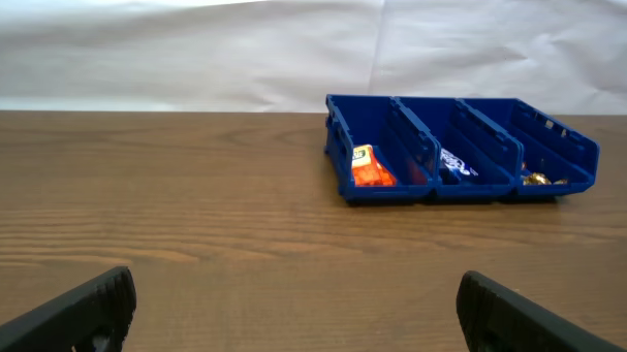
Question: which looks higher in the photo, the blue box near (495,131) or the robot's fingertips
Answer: The blue box near (495,131).

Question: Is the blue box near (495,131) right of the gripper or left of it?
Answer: right

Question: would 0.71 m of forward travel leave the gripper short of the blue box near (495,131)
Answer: No.

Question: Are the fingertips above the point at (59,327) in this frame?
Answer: Yes.

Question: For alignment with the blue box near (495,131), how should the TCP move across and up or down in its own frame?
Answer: 0.223 m to the right and 0.064 m down.

